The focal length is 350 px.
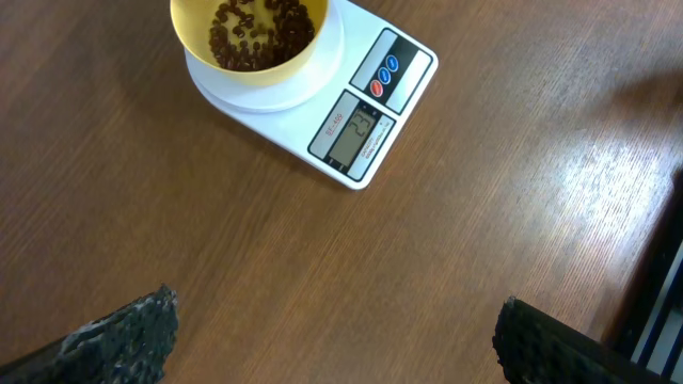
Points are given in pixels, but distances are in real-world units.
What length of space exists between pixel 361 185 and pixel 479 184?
0.371 feet

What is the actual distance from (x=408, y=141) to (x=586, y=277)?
0.203 meters

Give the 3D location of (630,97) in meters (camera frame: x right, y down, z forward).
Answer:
(0.285, -0.094, 0.338)

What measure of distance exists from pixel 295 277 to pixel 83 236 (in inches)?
7.79

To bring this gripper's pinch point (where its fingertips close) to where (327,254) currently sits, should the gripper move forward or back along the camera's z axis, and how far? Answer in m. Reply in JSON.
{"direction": "forward", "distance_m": 0.217}

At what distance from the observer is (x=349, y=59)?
31.7 centimetres

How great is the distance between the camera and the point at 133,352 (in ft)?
0.252

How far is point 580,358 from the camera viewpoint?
6.7cm

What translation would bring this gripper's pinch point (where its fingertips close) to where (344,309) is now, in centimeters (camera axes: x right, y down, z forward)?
(0.3, 6.9, 20.9)

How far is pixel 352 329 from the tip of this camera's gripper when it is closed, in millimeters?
224

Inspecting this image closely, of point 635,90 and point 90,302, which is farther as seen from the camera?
point 635,90

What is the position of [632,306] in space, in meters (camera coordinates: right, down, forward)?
(0.260, 0.102, 0.306)

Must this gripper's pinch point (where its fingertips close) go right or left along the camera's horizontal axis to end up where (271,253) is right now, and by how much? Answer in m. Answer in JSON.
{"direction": "left", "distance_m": 0.062}

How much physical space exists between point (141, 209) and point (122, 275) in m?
0.061

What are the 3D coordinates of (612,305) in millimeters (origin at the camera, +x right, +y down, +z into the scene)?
(242, 101, 307)

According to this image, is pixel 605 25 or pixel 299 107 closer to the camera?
pixel 299 107

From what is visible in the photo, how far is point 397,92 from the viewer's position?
0.319 metres

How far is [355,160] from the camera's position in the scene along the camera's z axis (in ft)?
1.012

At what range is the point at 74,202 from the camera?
31.9cm

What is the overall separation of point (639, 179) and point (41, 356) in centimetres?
42.9

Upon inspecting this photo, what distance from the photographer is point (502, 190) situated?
322 mm

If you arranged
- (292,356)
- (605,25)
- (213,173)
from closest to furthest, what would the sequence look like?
(292,356), (213,173), (605,25)

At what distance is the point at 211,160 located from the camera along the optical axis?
0.326 m

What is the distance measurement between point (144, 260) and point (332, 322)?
17.8cm

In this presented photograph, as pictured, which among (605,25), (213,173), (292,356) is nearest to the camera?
(292,356)

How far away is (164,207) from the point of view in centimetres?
31.8
